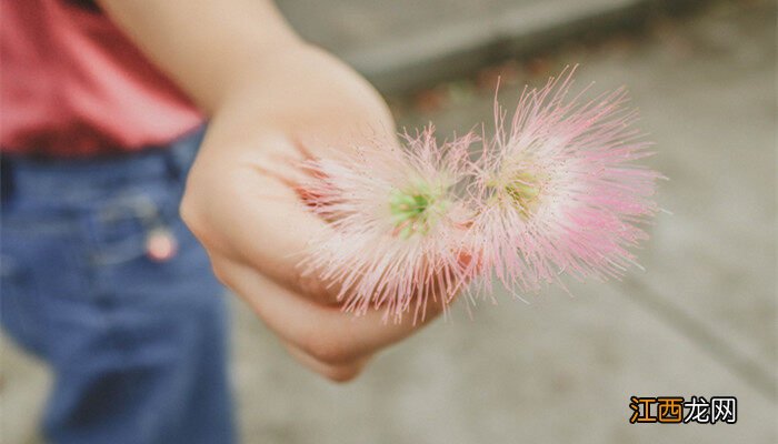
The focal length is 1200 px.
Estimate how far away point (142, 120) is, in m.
0.419
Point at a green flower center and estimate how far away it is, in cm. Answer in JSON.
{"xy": [415, 209], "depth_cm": 29.6}
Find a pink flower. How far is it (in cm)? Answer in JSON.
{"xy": [560, 189], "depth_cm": 28.6}
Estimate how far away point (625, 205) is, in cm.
27.5
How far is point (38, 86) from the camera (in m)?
0.404
